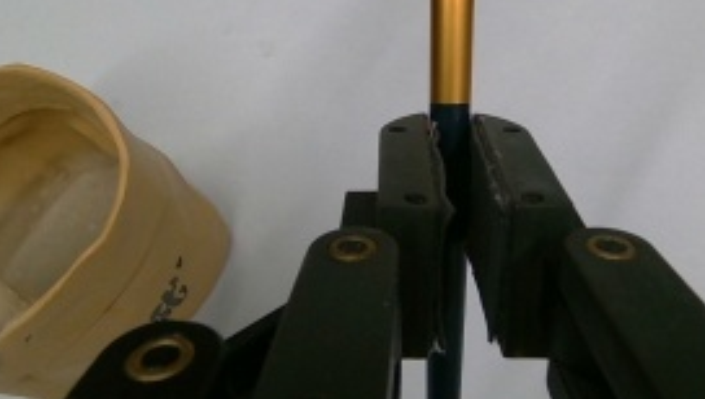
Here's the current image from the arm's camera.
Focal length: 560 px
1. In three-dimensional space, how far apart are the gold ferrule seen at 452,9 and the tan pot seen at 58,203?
17.0 cm
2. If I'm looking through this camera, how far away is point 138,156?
14.6 cm
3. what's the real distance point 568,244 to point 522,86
14.7 cm
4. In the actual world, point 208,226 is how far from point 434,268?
12.0 cm
